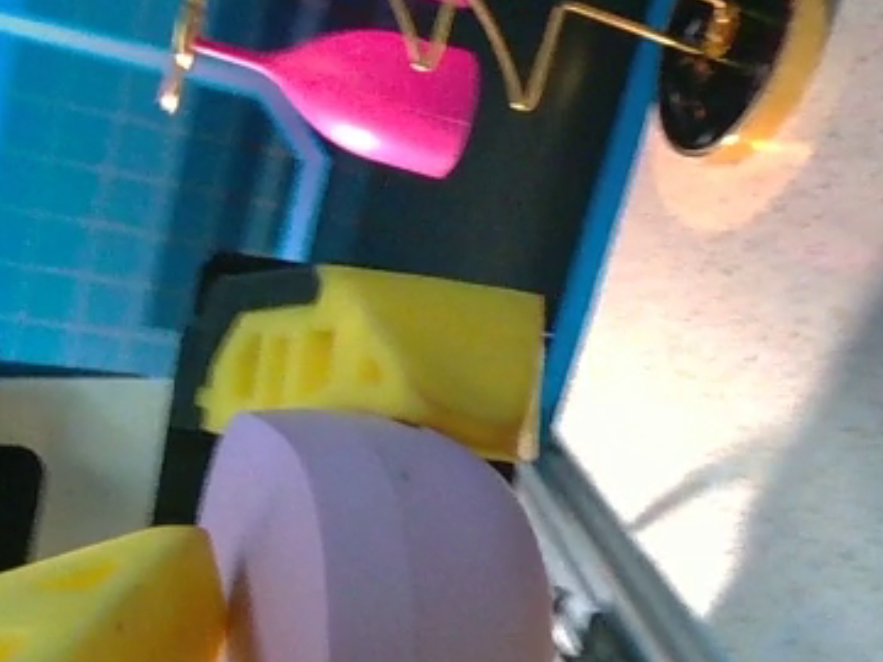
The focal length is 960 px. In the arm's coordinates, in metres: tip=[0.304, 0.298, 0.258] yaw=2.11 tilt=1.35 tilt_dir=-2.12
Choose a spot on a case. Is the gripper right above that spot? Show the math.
Case: pixel (383, 601)
Going straight down, the gripper lands at: (584, 574)
Error right in the image ≈ 0.003 m
Error up in the image ≈ -0.005 m
Image right, in the arm's axes = (cos(yaw), sin(yaw)) = (cos(2.11), sin(2.11)) = (-0.513, 0.858)
Image up, in the arm's axes = (-sin(yaw), cos(yaw)) = (-0.858, -0.513)
Move = error right × image right + error up × image up = 0.003 × (-0.513, 0.858) + (-0.005) × (-0.858, -0.513) = (0.003, 0.005) m
Goal = tip + move = (0.304, 0.298) + (0.003, 0.005) = (0.307, 0.303) m
Length of the move = √(0.003² + 0.005²) = 0.006 m
Lined up (within 0.02 m)? 0.006 < 0.02, so yes
